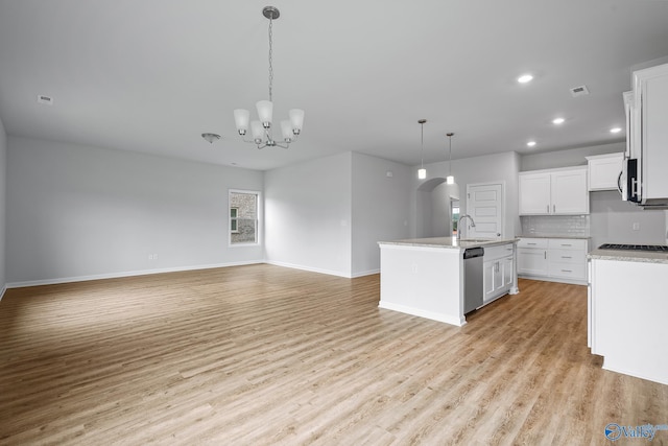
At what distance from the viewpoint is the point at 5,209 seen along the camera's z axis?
217 inches

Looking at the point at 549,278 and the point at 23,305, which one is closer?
the point at 23,305

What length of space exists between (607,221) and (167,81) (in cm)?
780

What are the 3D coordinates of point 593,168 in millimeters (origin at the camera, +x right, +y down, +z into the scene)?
(4847, -1014, 5762)

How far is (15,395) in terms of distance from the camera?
2145 mm

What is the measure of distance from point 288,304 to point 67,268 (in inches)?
193

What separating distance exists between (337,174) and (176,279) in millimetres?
4121

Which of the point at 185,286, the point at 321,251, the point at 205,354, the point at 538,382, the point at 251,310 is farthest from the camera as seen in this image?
the point at 321,251

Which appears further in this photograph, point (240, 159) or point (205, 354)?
point (240, 159)

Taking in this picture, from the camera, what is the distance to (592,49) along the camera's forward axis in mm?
2783

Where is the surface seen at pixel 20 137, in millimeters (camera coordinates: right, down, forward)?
(-5797, -1582, 5699)

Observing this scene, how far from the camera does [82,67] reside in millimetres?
3121

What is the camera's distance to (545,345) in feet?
9.86

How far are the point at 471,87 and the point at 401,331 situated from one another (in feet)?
9.52

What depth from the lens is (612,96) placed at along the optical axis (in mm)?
3795

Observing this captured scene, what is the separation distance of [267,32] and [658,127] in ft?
10.5

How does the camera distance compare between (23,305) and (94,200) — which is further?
(94,200)

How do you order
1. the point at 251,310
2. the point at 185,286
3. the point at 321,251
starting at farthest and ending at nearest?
the point at 321,251 > the point at 185,286 > the point at 251,310

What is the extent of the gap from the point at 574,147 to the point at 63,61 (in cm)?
822

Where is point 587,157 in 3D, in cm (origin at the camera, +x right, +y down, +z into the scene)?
(480, -125, 585)

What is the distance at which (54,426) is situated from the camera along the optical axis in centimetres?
181

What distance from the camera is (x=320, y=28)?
2518mm

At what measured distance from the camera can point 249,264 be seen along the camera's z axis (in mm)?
8828
